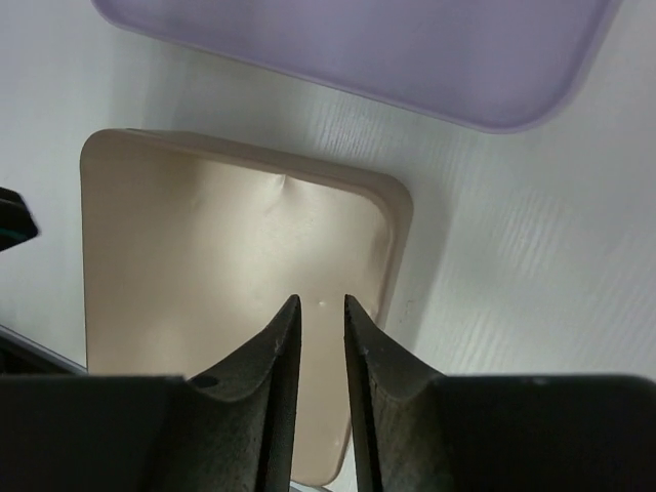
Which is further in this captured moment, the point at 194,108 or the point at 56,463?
the point at 194,108

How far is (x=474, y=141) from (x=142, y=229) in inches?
7.59

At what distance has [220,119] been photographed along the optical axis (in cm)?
26.9

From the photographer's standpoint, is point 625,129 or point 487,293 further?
point 487,293

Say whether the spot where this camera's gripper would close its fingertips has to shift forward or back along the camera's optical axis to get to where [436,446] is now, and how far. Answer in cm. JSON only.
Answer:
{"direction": "back", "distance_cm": 10.2}

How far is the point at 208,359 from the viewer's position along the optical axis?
23.2 cm

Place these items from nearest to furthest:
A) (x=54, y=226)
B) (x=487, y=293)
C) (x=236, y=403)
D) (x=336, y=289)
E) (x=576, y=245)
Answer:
(x=236, y=403) → (x=336, y=289) → (x=576, y=245) → (x=487, y=293) → (x=54, y=226)

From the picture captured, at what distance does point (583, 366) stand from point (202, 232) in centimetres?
23.3

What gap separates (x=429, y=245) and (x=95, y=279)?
0.681 feet

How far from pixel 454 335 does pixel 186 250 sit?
0.171 meters

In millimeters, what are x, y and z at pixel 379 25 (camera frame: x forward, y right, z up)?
(224, 30, 125)

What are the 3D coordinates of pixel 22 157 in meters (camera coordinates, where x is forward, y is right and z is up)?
(0.332, -0.255, 0.075)

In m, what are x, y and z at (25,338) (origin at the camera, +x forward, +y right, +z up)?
(0.387, -0.294, -0.090)

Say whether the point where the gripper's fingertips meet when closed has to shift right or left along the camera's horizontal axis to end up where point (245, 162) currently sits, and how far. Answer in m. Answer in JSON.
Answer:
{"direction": "left", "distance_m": 0.038}

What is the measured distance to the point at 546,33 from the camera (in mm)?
200

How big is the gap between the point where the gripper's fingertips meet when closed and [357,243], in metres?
0.049

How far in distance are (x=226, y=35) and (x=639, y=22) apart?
0.224 m

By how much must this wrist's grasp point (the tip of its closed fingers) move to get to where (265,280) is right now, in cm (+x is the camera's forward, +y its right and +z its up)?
(6.0, -2.9, 0.3)

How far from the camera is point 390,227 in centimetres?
18.6

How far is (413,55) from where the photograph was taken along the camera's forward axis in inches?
8.74

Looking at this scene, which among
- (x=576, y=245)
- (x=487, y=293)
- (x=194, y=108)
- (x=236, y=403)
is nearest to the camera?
(x=236, y=403)

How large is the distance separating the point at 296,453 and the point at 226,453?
7.86 inches

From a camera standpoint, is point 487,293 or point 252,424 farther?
point 487,293

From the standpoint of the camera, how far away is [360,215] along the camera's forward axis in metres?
0.186

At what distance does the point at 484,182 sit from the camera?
22.8cm

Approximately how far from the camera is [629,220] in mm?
210

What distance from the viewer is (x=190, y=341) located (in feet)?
0.765
